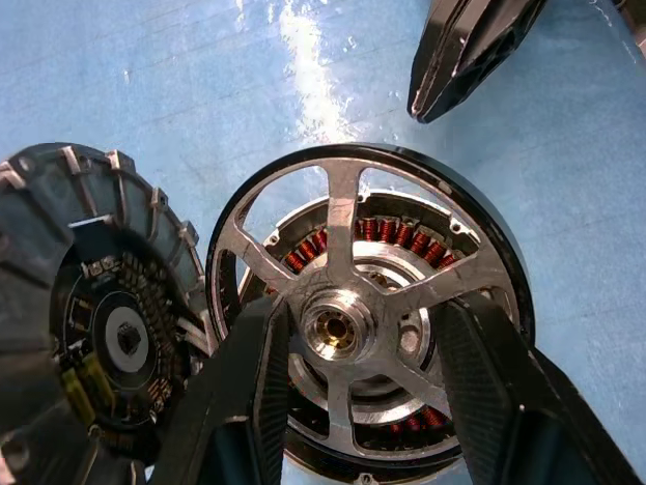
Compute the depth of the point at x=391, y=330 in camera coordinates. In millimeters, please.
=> 96 millimeters
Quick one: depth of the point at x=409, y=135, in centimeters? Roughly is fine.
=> 18 centimeters
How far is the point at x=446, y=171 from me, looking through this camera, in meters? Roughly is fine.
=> 0.09 meters
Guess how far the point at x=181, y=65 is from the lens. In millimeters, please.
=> 223 millimeters
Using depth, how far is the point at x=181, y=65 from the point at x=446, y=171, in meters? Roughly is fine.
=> 0.19 meters
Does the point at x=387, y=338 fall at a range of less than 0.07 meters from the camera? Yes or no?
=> no
